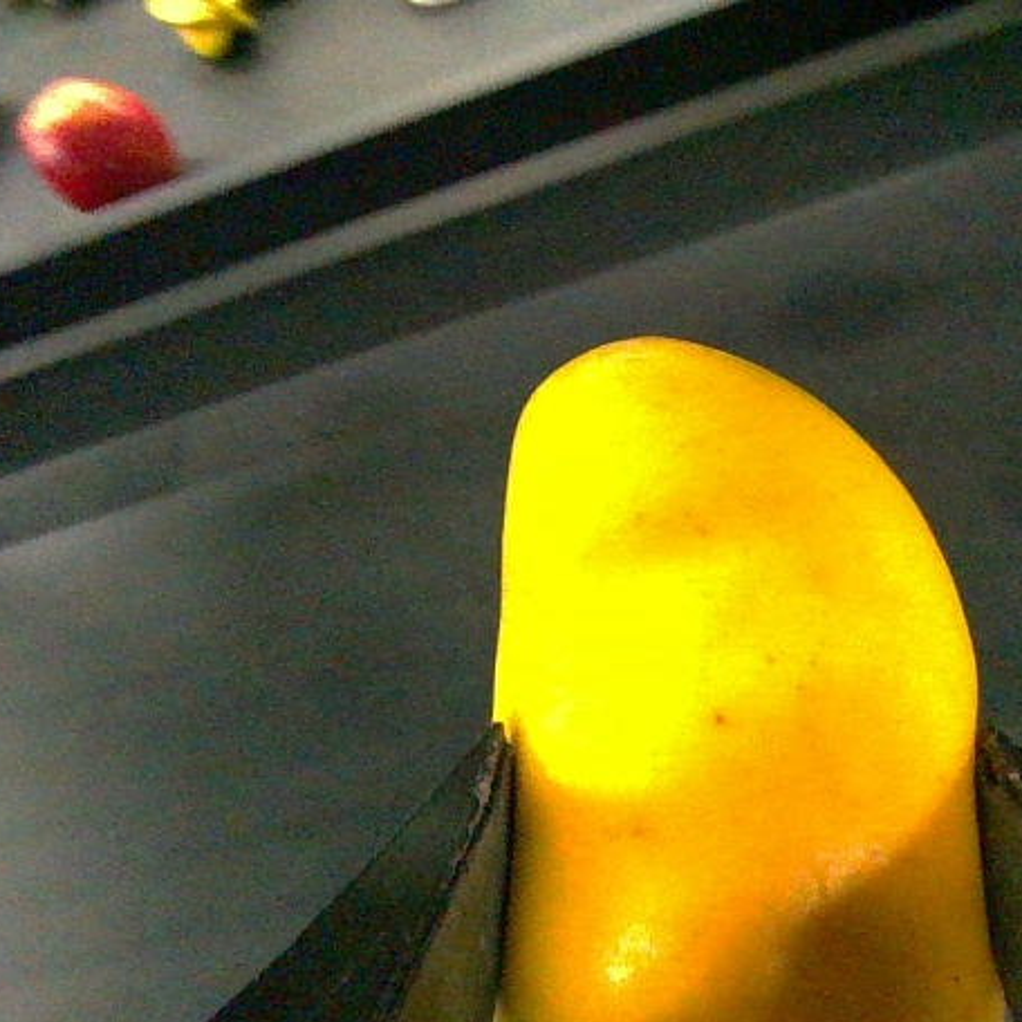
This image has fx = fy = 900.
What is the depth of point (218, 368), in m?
0.53
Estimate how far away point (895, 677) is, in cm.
8.9
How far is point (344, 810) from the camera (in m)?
0.41
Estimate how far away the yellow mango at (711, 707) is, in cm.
9.6
